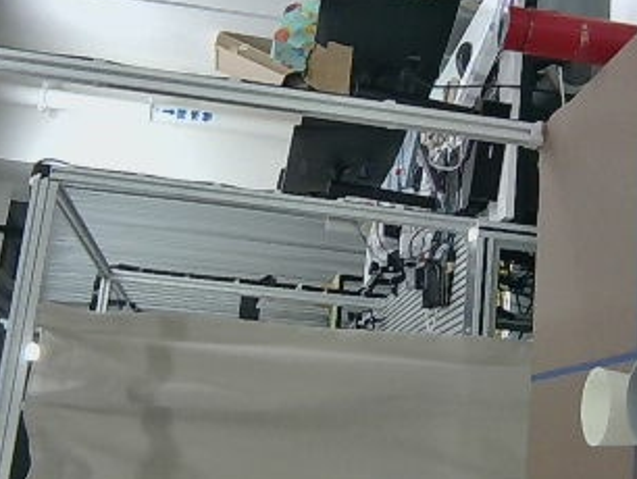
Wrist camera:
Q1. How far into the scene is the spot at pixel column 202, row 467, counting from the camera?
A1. About 195.4cm.

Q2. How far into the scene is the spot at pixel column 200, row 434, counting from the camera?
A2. About 196.7cm.

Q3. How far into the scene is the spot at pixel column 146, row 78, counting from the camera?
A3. About 148.0cm.

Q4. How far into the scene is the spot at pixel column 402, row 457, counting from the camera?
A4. About 198.3cm.

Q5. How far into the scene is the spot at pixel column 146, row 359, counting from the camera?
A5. About 198.8cm.

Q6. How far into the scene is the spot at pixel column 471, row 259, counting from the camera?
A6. About 212.1cm.

